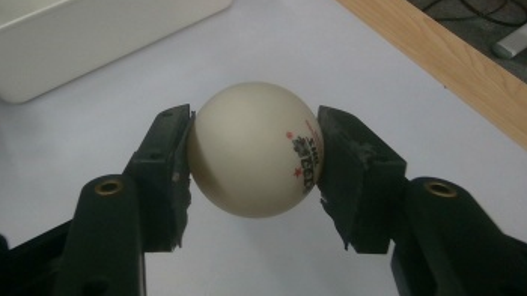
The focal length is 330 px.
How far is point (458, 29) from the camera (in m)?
1.253
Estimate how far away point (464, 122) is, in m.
0.312
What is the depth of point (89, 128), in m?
0.307
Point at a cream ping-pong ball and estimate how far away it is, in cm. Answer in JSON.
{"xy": [255, 181], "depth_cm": 8.0}
